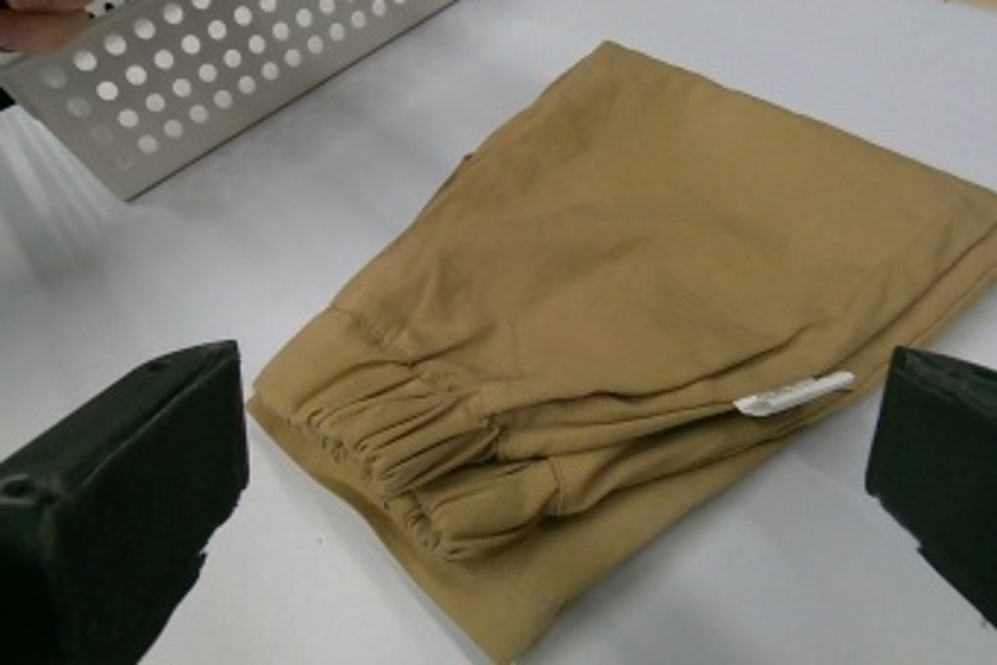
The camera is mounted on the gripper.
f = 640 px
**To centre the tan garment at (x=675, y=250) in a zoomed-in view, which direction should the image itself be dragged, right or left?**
left

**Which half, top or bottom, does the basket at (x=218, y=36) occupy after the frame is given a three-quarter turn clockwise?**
bottom

